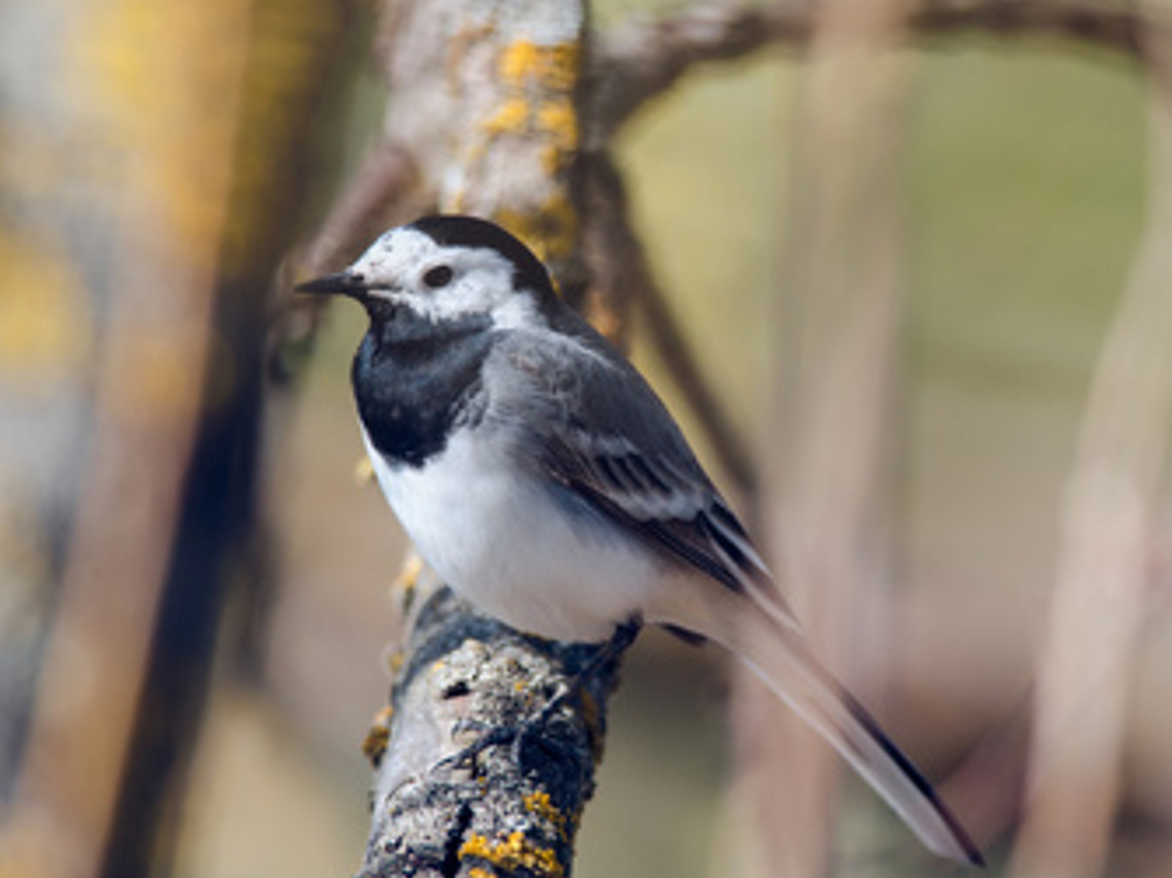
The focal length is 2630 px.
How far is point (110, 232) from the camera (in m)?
0.493
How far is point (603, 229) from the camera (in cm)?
53.8
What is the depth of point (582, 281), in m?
0.538
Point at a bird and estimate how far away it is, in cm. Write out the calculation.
Location: (575, 480)
Edge pixels: (351, 264), (981, 858)
Size in the image = sqrt((981 - 351)^2 + (858 - 264)^2) = 866 px
True size: about 16.5 cm
Distance from the camera = focal length * true size / size in the image = 2630 * 16.5 / 866 = 50.1 cm
